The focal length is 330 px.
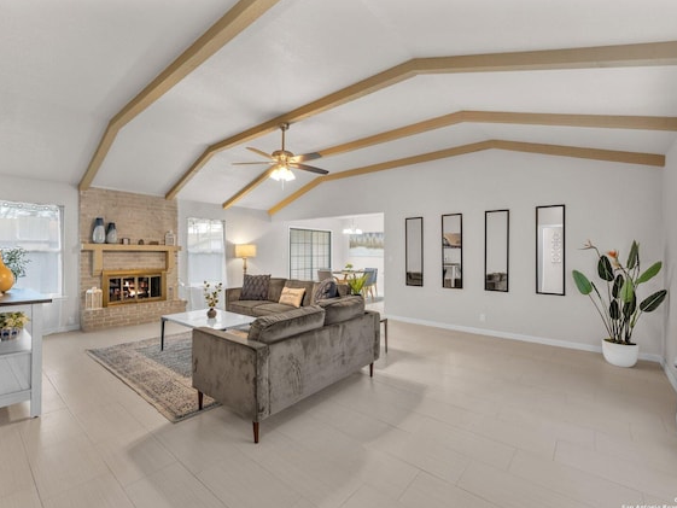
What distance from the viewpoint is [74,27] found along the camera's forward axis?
268 cm

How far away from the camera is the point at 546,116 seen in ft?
11.7

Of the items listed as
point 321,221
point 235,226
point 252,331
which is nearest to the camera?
point 252,331

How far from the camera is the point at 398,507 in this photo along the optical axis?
1.80 metres

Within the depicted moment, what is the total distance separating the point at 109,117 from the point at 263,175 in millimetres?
3031

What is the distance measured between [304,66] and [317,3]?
33.8 inches

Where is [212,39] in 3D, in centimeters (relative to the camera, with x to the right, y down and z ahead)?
(-101, -172, 266)

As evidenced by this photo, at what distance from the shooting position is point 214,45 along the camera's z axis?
2731mm

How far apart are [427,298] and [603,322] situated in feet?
8.23

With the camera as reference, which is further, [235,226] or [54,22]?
[235,226]

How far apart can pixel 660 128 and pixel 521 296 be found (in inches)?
106

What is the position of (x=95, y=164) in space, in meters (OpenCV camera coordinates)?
(-3.68, -1.36, 5.05)

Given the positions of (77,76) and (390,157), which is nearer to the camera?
(77,76)

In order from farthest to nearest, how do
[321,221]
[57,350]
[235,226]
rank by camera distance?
1. [321,221]
2. [235,226]
3. [57,350]

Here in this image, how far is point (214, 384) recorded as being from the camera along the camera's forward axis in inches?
107

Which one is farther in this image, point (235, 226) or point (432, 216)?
point (235, 226)

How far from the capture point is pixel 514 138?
4.73 m

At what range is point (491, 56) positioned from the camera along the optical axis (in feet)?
8.58

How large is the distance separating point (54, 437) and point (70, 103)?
3.59 metres

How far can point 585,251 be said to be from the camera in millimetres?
4543

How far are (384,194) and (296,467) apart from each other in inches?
210

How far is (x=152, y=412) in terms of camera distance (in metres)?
2.83

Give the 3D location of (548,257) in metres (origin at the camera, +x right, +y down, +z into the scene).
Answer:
(3.07, 0.05, 4.84)
